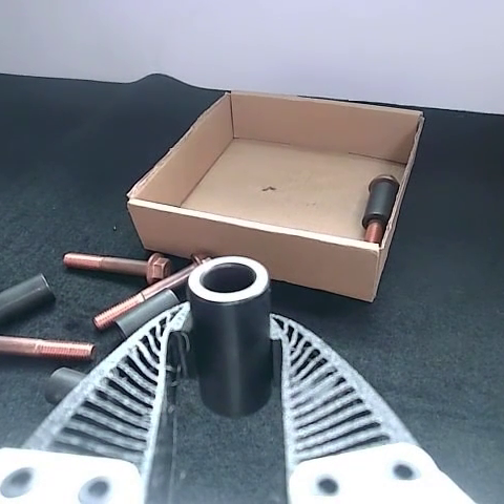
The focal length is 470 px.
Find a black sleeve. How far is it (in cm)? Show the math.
Location: (229, 358)
Edges: (226, 256), (234, 417)
Size in the image = sqrt((234 - 226)**2 + (417 - 256)**2) = 161 px
True size ~ 4.2 cm
Distance from the camera = focal length * true size / size in the image = 470 * 4.2 / 161 = 12.3 cm
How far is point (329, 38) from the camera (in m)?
0.43
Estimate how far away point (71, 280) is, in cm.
30.6
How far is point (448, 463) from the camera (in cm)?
20.6
